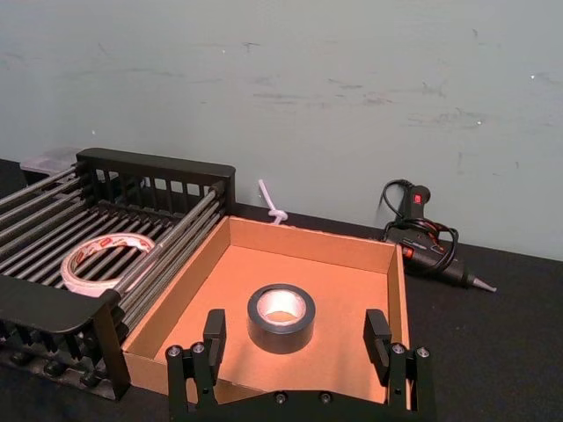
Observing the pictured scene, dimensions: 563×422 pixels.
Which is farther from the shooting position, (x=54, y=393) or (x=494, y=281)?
(x=494, y=281)

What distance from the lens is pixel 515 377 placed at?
28.0 centimetres

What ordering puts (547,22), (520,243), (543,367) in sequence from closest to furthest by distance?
(543,367)
(547,22)
(520,243)

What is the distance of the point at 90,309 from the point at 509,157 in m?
0.445

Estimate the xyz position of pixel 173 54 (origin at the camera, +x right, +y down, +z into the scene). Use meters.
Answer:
(-0.145, -0.214, 0.454)

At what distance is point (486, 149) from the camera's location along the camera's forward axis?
15.84 inches

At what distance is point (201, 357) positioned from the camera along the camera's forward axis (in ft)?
0.498

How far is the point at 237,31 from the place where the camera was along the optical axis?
417 millimetres

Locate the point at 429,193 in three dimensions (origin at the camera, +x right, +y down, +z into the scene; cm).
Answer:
(18.0, -2.7, 42.4)

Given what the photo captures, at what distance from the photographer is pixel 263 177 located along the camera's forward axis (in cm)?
50.1

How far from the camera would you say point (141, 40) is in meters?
0.460

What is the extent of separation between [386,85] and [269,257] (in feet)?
0.795

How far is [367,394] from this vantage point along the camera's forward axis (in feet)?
0.861

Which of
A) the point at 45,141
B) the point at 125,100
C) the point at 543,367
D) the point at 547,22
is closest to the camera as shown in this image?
the point at 543,367

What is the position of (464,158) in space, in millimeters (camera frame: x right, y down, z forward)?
(218, -69, 414)

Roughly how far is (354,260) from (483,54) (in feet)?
0.851

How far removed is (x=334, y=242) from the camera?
38.9cm

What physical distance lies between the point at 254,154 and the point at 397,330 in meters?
0.303

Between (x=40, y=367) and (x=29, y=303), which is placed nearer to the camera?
(x=29, y=303)

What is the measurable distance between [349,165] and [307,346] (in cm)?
24.8

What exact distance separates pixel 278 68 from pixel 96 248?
0.300 m

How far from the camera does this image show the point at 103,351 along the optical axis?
0.225m

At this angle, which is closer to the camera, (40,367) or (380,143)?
(40,367)
